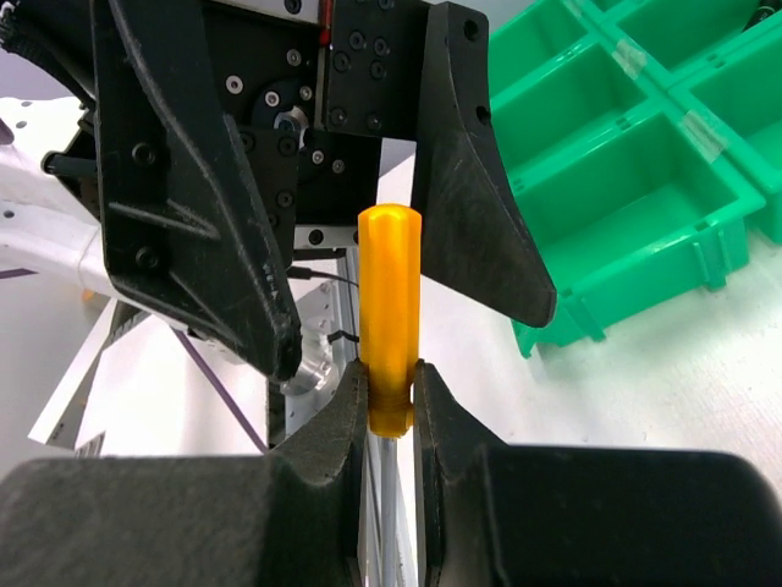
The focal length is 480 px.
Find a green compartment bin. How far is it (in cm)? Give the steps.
Location: (637, 223)
Edges: (585, 148), (654, 303)
Size in the image = sqrt((654 - 585)**2 + (303 - 148)**2) = 170 px
Real size ~ 12.7 cm
Depth = focal length * real size / size in the image = 480 * 12.7 / 170 = 35.9 cm
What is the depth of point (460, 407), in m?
0.102
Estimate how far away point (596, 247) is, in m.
0.410
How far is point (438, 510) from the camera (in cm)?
6.0
